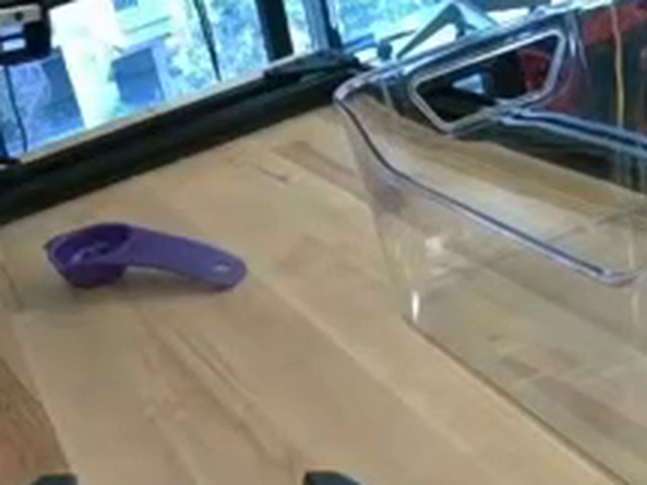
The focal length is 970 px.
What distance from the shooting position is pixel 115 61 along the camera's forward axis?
2.721 metres

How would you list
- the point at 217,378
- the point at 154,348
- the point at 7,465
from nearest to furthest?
the point at 7,465
the point at 217,378
the point at 154,348

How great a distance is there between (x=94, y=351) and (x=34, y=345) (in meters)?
0.043

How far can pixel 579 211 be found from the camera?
53.8 centimetres

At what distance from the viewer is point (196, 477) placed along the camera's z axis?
14.98 inches

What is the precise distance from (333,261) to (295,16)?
2.010 meters

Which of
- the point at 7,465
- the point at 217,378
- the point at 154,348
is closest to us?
the point at 7,465

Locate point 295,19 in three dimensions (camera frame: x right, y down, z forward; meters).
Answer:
(-0.084, -0.535, 2.469)

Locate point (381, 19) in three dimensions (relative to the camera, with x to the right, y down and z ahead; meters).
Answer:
(0.129, -0.564, 2.661)

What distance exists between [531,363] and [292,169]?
0.997 ft

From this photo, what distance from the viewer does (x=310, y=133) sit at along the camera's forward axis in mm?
745

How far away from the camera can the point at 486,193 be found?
582mm

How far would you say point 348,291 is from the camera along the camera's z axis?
0.505 m

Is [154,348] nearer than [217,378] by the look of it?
No

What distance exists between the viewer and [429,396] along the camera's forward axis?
1.336 ft

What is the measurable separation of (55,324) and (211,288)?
9.0cm

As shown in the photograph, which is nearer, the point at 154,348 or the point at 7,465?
the point at 7,465

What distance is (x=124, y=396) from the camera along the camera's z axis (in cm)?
44.6

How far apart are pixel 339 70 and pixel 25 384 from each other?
436 millimetres

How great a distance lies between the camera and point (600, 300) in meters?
0.455

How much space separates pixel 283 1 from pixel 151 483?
2.124 metres

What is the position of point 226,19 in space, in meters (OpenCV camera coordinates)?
(-0.263, -0.572, 2.589)
